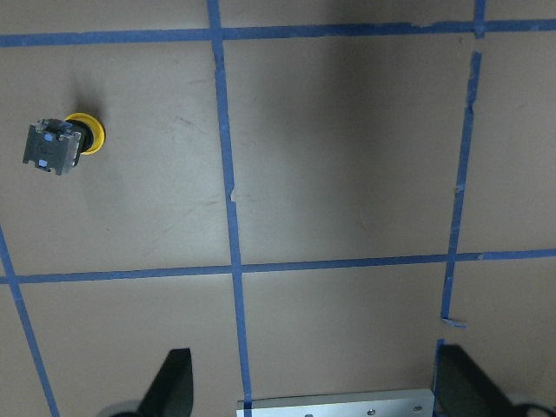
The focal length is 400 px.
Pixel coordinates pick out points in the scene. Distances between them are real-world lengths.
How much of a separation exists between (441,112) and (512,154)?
0.09 meters

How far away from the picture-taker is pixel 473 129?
0.39 metres

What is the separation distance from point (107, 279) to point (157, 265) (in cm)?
5.4

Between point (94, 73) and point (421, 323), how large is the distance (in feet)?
1.42

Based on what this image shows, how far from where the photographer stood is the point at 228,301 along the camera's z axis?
438 mm

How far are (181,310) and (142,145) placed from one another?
0.18 metres

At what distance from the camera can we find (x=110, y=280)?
41.5cm

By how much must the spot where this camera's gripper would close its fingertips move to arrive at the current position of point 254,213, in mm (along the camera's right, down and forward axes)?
(-39, -53, 241)

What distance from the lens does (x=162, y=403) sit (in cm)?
11.1

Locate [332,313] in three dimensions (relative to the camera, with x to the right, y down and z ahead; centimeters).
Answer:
(5.7, 12.0, 45.7)

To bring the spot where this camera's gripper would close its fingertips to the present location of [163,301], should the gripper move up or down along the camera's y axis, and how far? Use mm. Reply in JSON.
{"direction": "down", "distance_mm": 41}

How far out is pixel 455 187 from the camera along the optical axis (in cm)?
41.2

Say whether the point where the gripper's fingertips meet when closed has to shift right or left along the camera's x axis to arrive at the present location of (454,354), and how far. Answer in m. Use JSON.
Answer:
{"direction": "right", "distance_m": 0.046}

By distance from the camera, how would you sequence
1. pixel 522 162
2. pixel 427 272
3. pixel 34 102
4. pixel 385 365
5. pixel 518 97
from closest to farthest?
1. pixel 34 102
2. pixel 518 97
3. pixel 522 162
4. pixel 427 272
5. pixel 385 365

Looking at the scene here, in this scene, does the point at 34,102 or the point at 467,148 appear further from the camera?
the point at 467,148

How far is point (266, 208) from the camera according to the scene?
0.40m

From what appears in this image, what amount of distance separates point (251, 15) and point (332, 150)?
0.14 meters

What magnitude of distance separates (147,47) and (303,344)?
352 millimetres

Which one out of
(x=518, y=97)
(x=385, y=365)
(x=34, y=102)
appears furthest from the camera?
(x=385, y=365)

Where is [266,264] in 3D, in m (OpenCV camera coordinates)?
(-0.016, 0.060, 0.425)

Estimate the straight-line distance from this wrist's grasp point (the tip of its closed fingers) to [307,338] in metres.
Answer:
0.32

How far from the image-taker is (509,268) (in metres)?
0.46

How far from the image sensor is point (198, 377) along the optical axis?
1.556 feet

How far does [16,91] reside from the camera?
0.34m

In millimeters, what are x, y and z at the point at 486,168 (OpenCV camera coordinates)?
(208, -40, 407)

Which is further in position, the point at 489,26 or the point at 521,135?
the point at 521,135

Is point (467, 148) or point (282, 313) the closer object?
point (467, 148)
